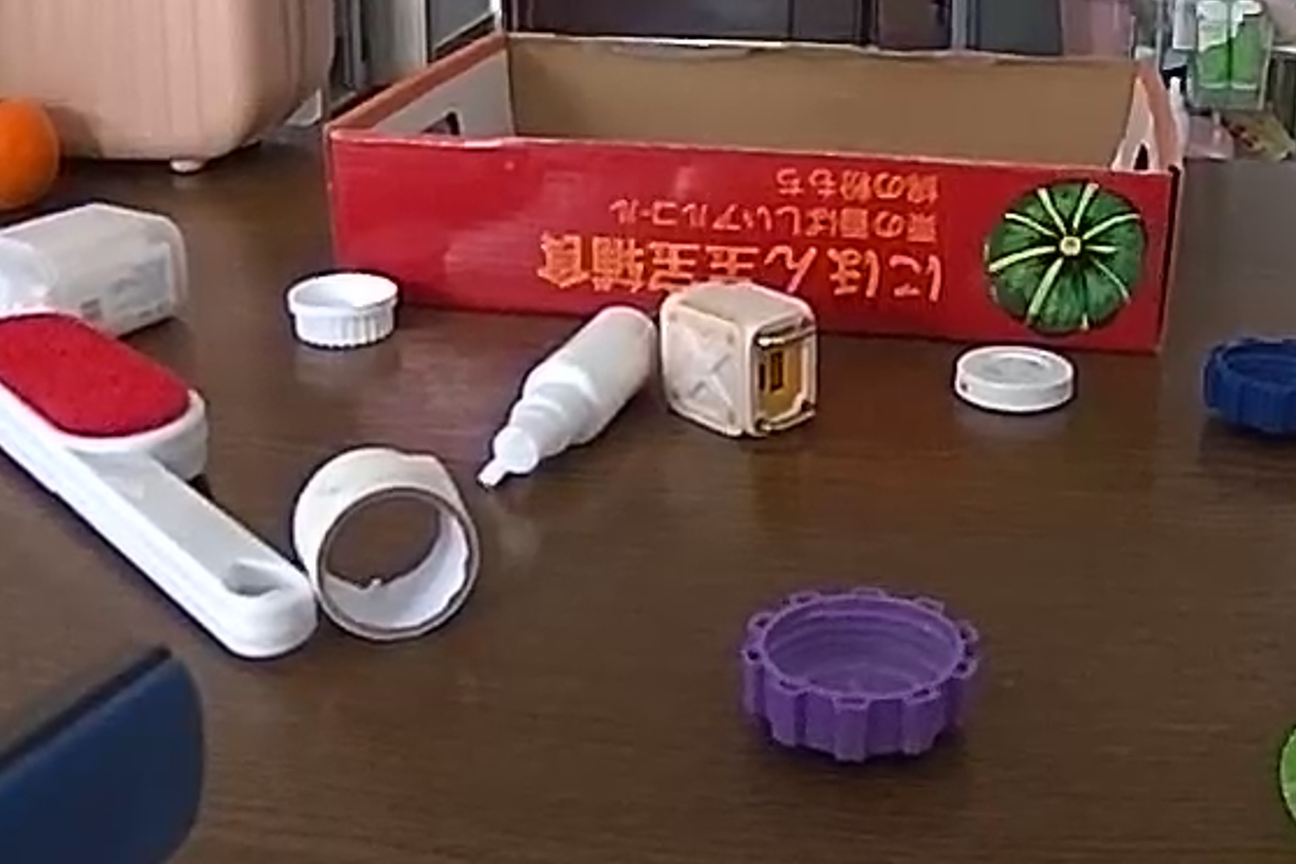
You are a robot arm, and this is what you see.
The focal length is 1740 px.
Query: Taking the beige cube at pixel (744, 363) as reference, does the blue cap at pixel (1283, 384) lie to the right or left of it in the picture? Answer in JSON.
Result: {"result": "right"}
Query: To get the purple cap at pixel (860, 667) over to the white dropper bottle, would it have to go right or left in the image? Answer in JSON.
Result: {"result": "left"}
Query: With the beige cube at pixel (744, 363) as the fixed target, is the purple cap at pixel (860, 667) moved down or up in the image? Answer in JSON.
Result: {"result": "up"}
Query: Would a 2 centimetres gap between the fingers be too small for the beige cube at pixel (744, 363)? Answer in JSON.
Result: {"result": true}
